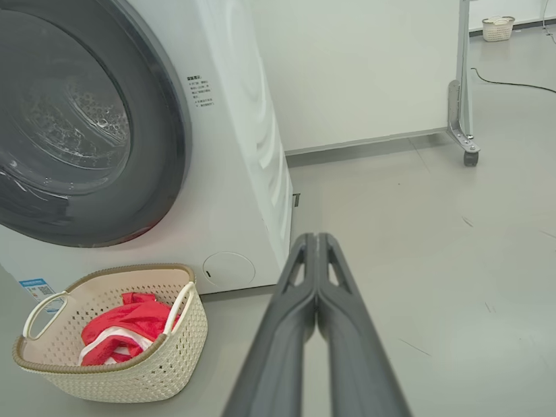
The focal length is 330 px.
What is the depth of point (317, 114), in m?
1.034
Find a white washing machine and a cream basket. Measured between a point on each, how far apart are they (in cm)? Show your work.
White washing machine: at (74, 83), depth ≈ 45.6 cm
Cream basket: at (145, 379), depth ≈ 46.7 cm
Offset in the image plane ≈ 43.1 cm
Depth offset = 46.7 − 45.6 = 1.1 cm
Distance = √(offset in the image plane² + depth offset²) = √(43.1² + 1.1²) = 43.1 cm
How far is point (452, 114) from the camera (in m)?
1.010
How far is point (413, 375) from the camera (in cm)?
48.6
